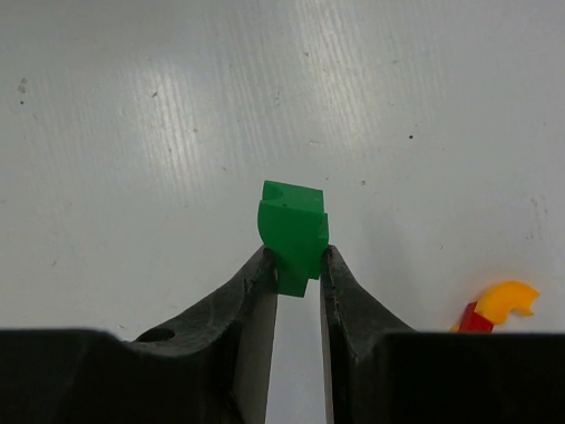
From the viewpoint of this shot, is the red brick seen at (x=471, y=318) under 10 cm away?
no
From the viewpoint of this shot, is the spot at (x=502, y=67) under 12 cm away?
no
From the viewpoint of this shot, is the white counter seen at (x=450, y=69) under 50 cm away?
yes
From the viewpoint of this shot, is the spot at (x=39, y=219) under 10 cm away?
no
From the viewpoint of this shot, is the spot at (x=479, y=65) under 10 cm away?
no
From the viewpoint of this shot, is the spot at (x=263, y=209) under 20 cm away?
yes
